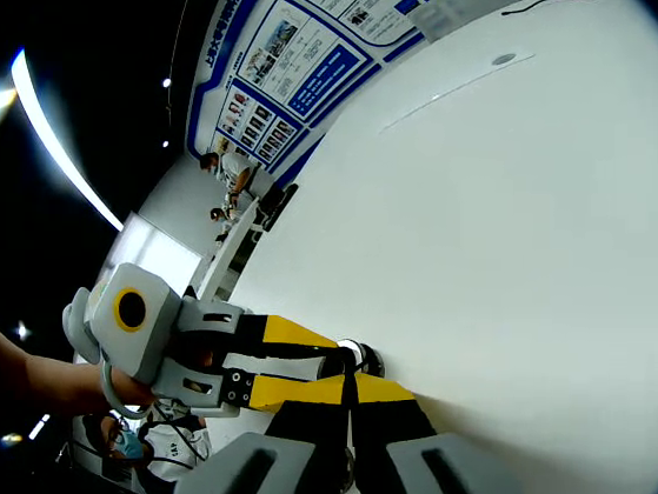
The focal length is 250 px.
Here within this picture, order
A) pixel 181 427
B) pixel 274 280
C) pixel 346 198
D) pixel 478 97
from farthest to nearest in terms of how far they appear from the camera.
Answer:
pixel 181 427, pixel 274 280, pixel 346 198, pixel 478 97

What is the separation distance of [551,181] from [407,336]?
12.7 cm

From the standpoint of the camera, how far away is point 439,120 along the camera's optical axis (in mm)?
246

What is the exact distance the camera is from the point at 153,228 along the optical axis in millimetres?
3611

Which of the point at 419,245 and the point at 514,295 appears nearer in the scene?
the point at 514,295

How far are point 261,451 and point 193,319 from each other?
0.439 ft

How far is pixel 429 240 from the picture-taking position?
6.36 inches

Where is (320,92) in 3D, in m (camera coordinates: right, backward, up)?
(-0.112, -2.159, 1.554)

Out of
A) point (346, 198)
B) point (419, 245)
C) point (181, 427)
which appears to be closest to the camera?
point (419, 245)

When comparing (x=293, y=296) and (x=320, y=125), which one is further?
(x=320, y=125)

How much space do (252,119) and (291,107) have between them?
0.663 m

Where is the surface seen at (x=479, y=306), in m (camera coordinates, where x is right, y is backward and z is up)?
(0.074, -0.104, -0.029)

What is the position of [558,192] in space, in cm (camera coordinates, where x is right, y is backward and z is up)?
(12.4, -9.1, 3.2)

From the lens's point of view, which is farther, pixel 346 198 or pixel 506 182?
pixel 346 198

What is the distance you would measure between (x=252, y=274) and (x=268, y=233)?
0.148 meters

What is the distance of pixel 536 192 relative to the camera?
0.104m

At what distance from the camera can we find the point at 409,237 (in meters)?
0.181

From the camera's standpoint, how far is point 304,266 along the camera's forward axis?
0.317 metres

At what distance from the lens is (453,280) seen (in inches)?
4.99

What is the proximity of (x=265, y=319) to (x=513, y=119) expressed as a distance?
0.809ft

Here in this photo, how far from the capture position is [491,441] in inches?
2.36

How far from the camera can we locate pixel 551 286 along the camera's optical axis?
0.076 meters

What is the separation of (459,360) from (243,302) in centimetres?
45.4
